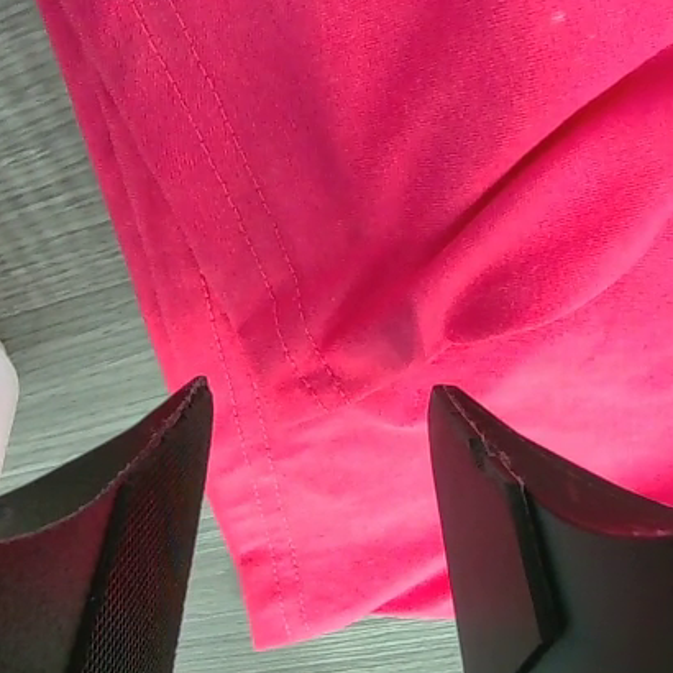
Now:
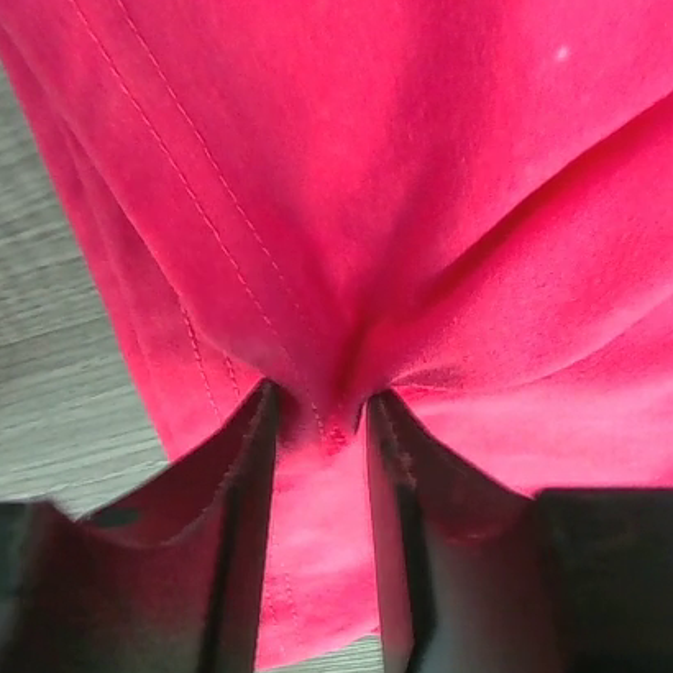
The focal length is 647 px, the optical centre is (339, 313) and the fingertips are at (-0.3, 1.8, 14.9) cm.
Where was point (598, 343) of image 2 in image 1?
[598, 286]
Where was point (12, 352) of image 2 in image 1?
[38, 316]
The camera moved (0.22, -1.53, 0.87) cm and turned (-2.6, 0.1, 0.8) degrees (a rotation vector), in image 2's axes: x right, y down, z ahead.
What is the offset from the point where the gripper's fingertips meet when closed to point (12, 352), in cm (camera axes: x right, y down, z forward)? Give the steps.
Same point in image 1: (38, 316)
Lens distortion: small
Corrected for the turn = (38, 316) rotated by (2.6, -0.1, -0.8) degrees = (36, 291)
Parallax in y = 291 - 352 = -61 px
Pixels from centre = 291 - 313 = -22 px
Depth = (focal length · move down - pixels from centre · move ahead) / parallax = (647 · (-1.53) - (-22) · 0.87) / (-61) = (-989.91 - (-19.14)) / (-61) = -970.77 / (-61) = 15.9 cm
Right of the camera = (x - centre x) · depth / focal length = (12 - 339) · 15.9 / 647 = -8.0 cm
Down from the camera = (y - centre y) · depth / focal length = (352 - 313) · 15.9 / 647 = 1.0 cm
Offset = (right, down, depth) - fingertips = (-8.0, 1.0, 15.9) - (-0.3, 1.8, 14.9) = (-7.7, -0.8, 1.0) cm
Would the fingertips close on that exact spot? no
